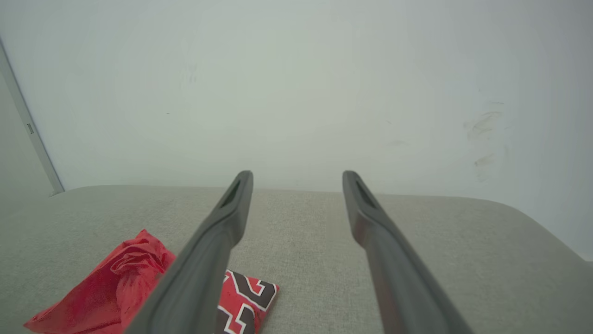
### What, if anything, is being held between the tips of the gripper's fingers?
Nothing is held between the fingertips, which are open and apart.

### Is the spot at (120, 288) less than 20 inches out from the lens? Reply YES or NO.
YES

### What's the range from the camera to pixel (75, 304)? A rough figure will do. Answer in a sentence.
Looking through the camera, pixel (75, 304) is about 8 inches away.

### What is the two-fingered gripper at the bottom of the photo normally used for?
It is normally used for grasping and picking up objects.

### Please verify whether the lens is less than 70 inches from pixel (41, 169). Reply YES or NO.
YES

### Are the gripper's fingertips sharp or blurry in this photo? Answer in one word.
Blurry

